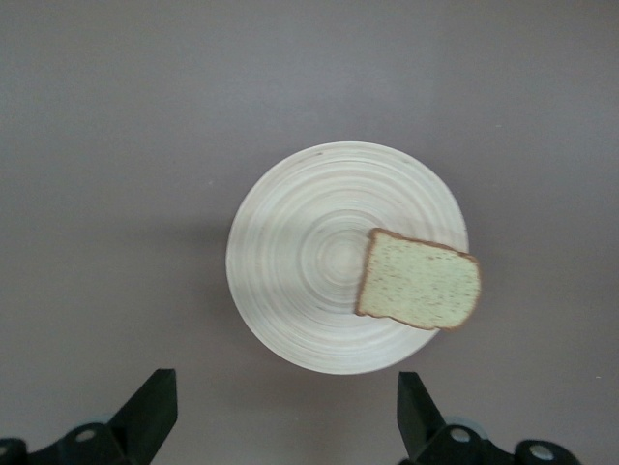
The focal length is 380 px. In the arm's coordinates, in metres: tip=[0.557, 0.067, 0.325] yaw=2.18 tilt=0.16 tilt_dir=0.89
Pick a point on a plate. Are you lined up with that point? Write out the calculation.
Plate: at (302, 225)
Going straight down, the gripper lands at: (292, 227)
Error right in the image ≈ 0.012 m
Error up in the image ≈ 0.001 m
Image right, in the arm's axes = (cos(yaw), sin(yaw)) = (cos(2.18), sin(2.18)) = (-0.572, 0.820)
Image up, in the arm's axes = (-sin(yaw), cos(yaw)) = (-0.820, -0.572)
Move = error right × image right + error up × image up = 0.012 × (-0.572, 0.820) + 0.001 × (-0.820, -0.572) = (-0.008, 0.009) m
Target = tip + move = (0.557, 0.067) + (-0.008, 0.009) = (0.549, 0.076) m
Distance to move = √((-0.008)² + 0.009²) = 0.012 m
Lined up (within 0.02 m)? 0.012 < 0.02, so yes
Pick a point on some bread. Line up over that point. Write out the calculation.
Bread: at (422, 285)
Going straight down, the gripper lands at: (292, 227)
Error right in the image ≈ 0.159 m
Error up in the image ≈ -0.073 m
Image right, in the arm's axes = (cos(yaw), sin(yaw)) = (cos(2.18), sin(2.18)) = (-0.572, 0.820)
Image up, in the arm's axes = (-sin(yaw), cos(yaw)) = (-0.820, -0.572)
Move = error right × image right + error up × image up = 0.159 × (-0.572, 0.820) + (-0.073) × (-0.820, -0.572) = (-0.031, 0.172) m
Target = tip + move = (0.557, 0.067) + (-0.031, 0.172) = (0.526, 0.239) m
Distance to move = √((-0.031)² + 0.172²) = 0.175 m
Lined up before moving (within 0.02 m)? 0.175 ≥ 0.02, so no
